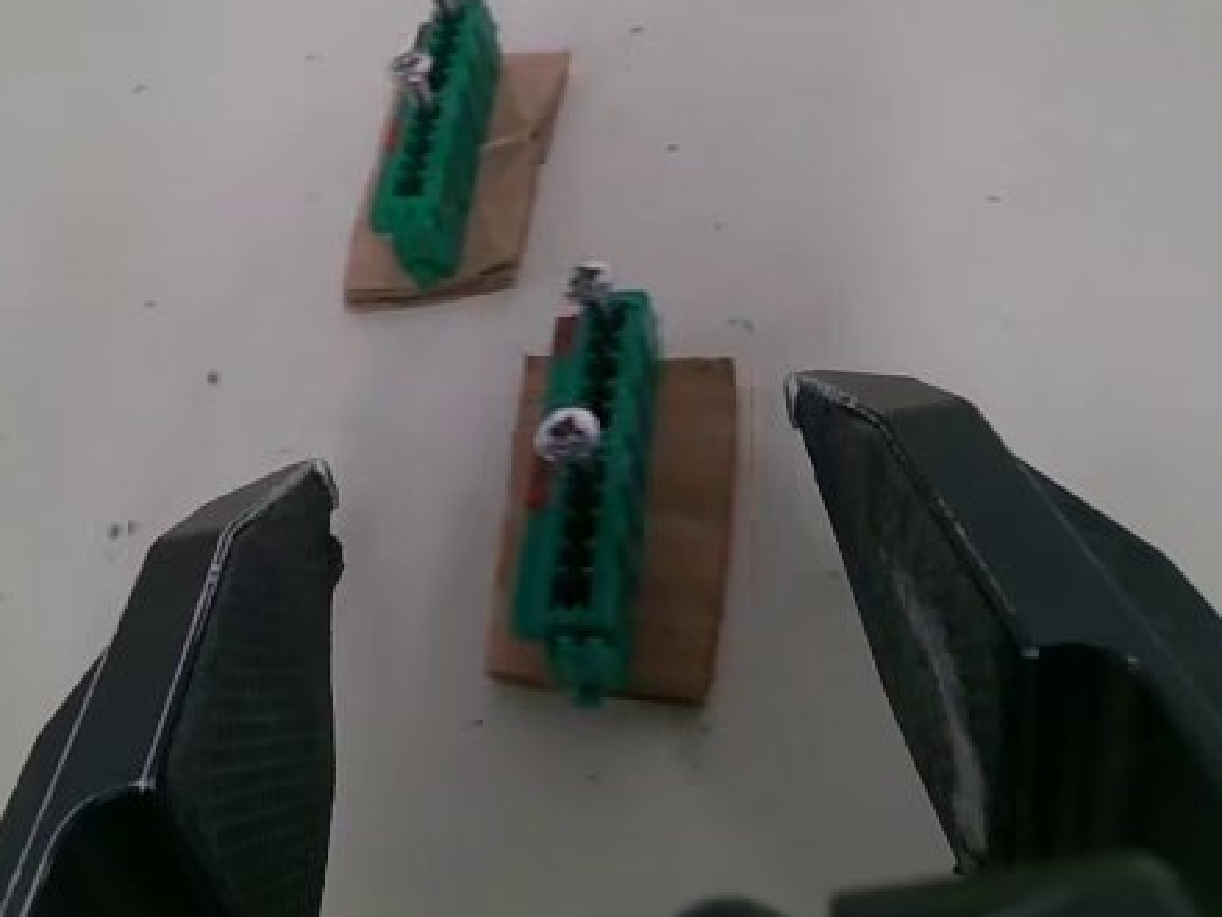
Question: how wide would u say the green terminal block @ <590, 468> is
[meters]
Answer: 0.012

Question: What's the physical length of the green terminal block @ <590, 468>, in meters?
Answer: 0.044

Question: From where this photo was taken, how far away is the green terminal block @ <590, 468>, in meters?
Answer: 0.112

